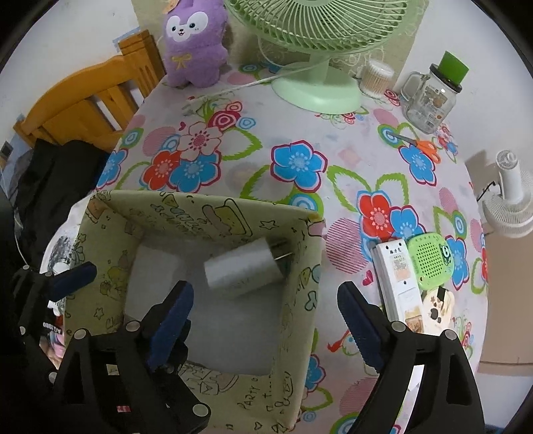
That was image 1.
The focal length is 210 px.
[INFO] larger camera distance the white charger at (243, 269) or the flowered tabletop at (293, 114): flowered tabletop
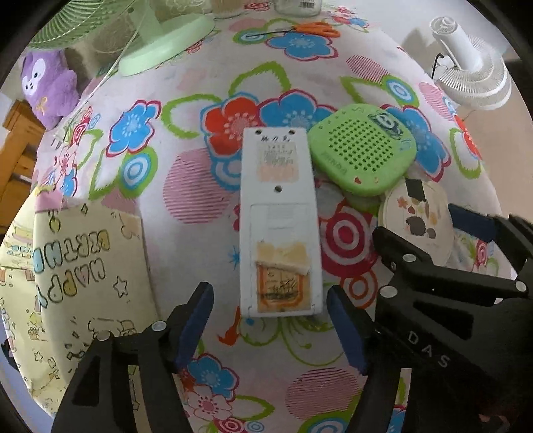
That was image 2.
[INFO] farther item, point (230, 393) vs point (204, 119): point (204, 119)
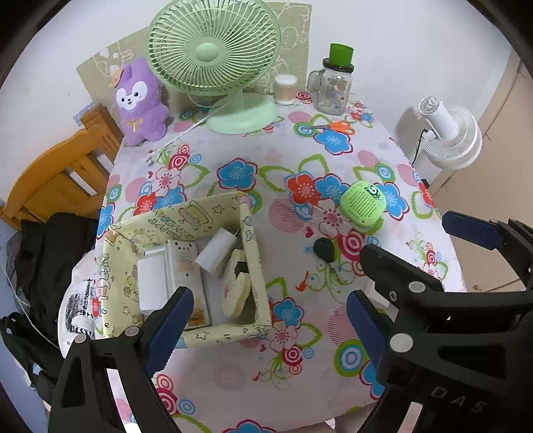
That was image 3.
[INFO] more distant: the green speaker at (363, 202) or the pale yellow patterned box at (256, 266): green speaker
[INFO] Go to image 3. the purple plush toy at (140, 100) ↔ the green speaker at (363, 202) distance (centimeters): 51.5
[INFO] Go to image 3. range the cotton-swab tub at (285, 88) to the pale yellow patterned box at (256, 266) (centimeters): 44.6
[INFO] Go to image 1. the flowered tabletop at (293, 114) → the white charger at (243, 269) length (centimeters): 26.0
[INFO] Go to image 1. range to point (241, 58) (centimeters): 34.5
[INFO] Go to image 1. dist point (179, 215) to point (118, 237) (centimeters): 8.8
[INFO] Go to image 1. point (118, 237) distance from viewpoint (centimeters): 17.0
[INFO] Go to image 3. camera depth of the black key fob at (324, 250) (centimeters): 29.5
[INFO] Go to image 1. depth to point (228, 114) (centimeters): 29.2
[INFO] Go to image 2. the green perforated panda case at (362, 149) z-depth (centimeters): 12.9
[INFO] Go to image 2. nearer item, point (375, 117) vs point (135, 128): point (375, 117)
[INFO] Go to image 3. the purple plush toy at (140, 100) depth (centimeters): 32.2
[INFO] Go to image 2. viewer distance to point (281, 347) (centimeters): 12.6
